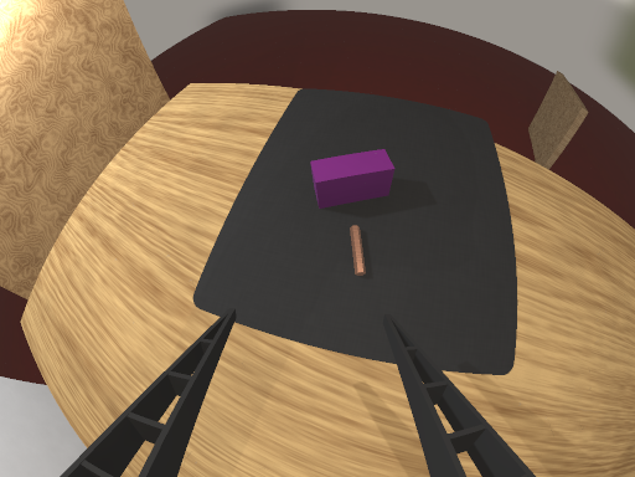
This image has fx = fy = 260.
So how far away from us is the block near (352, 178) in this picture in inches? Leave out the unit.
7.8

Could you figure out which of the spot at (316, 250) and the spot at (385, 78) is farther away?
spot at (385, 78)

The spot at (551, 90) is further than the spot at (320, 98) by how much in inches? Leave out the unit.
29.7

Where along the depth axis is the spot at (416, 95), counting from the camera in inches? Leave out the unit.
66.1

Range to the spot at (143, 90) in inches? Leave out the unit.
15.7

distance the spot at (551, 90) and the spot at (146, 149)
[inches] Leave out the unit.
90.3

